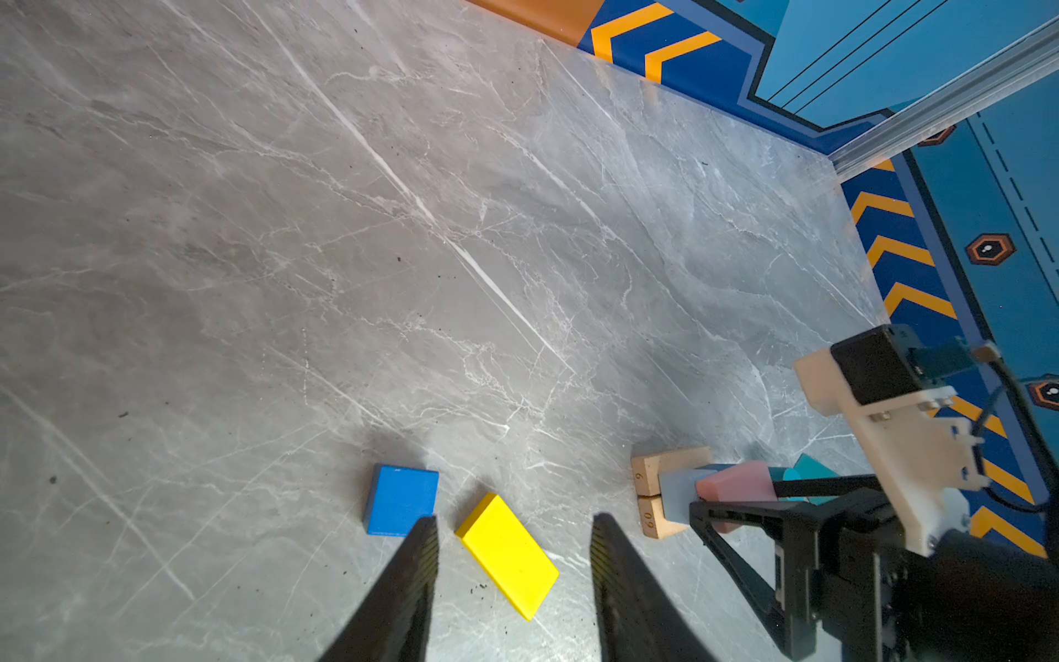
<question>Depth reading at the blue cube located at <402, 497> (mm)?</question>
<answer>Along the camera's viewing axis, the blue cube located at <402, 497> is 185 mm out.</answer>
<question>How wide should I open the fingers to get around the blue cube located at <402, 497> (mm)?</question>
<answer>The blue cube located at <402, 497> measures 32 mm across.</answer>
